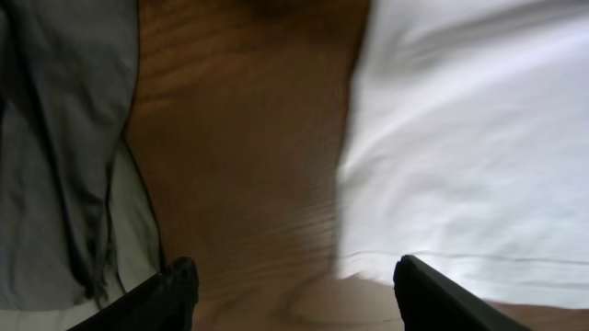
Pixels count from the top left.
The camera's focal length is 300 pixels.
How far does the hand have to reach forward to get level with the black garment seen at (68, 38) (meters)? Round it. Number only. 0.16
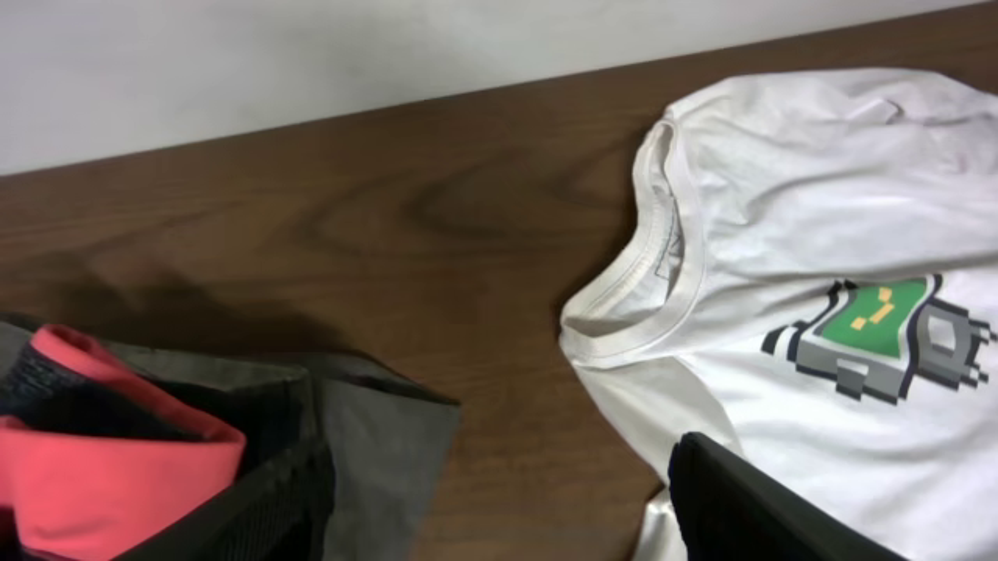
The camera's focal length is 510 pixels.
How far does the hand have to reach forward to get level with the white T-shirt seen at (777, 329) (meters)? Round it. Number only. 0.23
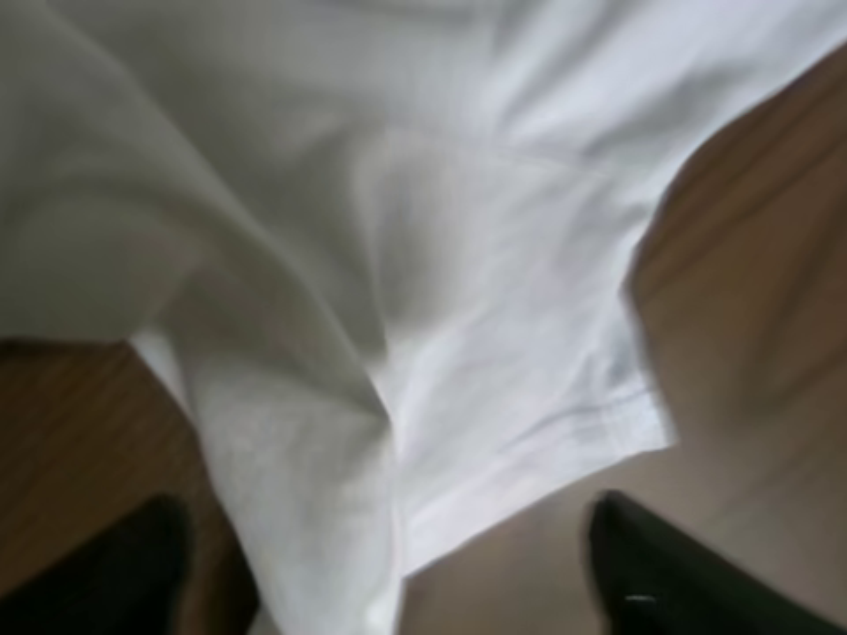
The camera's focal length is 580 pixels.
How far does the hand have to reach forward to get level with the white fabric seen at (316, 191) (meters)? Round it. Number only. 0.06
